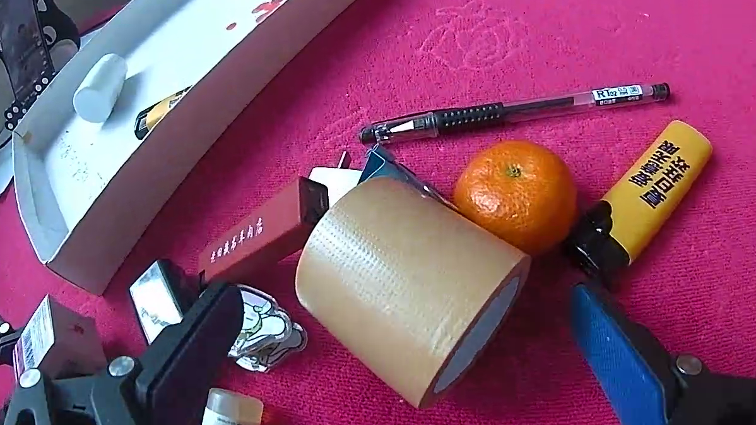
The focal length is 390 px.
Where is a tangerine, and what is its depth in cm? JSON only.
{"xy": [513, 191], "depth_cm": 11.4}
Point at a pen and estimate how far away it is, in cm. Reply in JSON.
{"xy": [510, 112], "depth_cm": 16.1}
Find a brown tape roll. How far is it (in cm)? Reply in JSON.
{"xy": [402, 277], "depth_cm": 8.6}
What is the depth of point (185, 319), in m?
0.083
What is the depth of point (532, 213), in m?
0.111
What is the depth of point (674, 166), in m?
0.121
